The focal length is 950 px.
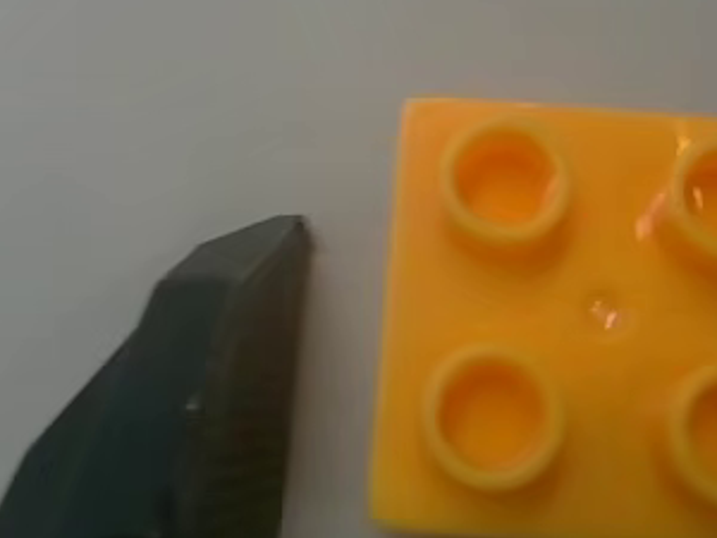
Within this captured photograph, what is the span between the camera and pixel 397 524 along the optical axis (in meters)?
0.076

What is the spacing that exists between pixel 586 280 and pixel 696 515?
0.065ft

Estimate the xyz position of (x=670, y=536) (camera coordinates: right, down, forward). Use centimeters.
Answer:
(2.4, 2.1, 7.3)

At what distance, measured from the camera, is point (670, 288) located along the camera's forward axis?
0.247 feet

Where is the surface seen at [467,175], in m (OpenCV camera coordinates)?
(0.009, -0.008, 0.079)

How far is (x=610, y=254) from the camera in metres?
0.076

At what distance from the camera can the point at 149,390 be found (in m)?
0.069

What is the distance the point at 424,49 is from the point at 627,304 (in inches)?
1.85

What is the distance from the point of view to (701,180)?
0.078 metres

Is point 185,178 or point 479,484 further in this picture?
point 185,178

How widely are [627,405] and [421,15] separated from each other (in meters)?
0.057

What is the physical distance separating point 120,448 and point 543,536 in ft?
0.105

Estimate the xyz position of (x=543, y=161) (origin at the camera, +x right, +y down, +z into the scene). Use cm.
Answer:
(1.6, -0.9, 7.8)

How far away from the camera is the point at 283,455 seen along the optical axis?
9.0 centimetres

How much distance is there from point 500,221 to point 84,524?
0.039m

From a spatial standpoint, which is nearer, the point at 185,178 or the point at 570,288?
the point at 570,288

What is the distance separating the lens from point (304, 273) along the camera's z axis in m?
0.098

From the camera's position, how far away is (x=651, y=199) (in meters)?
0.077

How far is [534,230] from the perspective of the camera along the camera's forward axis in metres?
0.075
